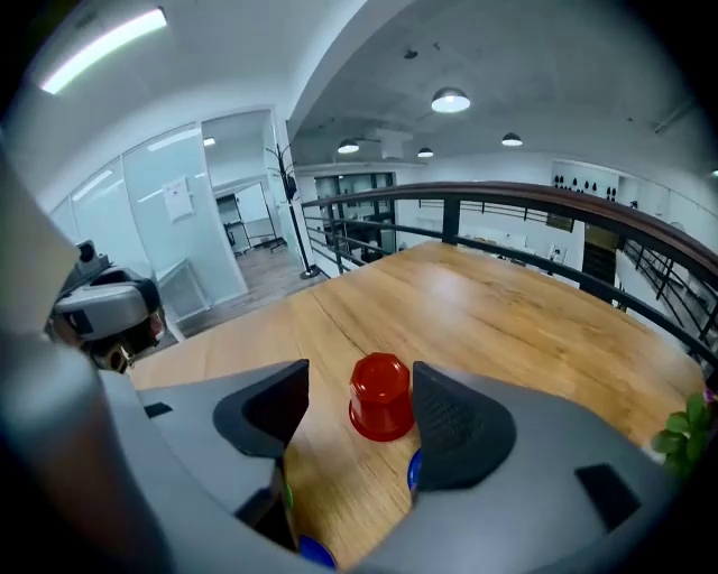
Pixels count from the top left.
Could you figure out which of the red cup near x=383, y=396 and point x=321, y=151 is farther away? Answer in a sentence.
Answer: Between the red cup near x=383, y=396 and point x=321, y=151, the more distant from the lens is point x=321, y=151.
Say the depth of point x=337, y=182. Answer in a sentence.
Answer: The camera sees point x=337, y=182 at a depth of 543.4 centimeters.
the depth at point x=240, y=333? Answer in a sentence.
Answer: From the lens, point x=240, y=333 is about 29.5 centimeters away.
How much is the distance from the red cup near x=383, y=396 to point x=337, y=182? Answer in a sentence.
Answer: The distance of the red cup near x=383, y=396 from point x=337, y=182 is about 648.3 centimeters.
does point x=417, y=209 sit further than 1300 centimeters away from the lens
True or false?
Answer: False.
